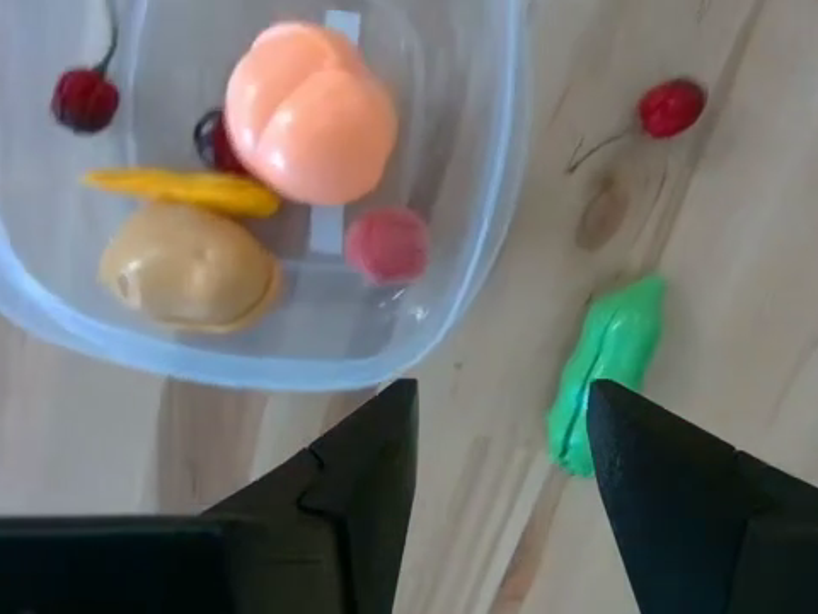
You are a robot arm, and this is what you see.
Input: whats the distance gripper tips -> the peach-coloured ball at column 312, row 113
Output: Something like 103 millimeters.
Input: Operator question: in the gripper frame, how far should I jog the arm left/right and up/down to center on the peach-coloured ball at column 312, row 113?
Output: Shift 53 millimeters left and 55 millimeters up.
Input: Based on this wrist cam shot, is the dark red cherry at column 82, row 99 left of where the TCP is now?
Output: yes
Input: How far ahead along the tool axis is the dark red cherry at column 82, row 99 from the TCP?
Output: Still 100 millimeters.
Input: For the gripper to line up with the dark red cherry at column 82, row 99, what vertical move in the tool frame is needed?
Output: Just 60 millimeters up.
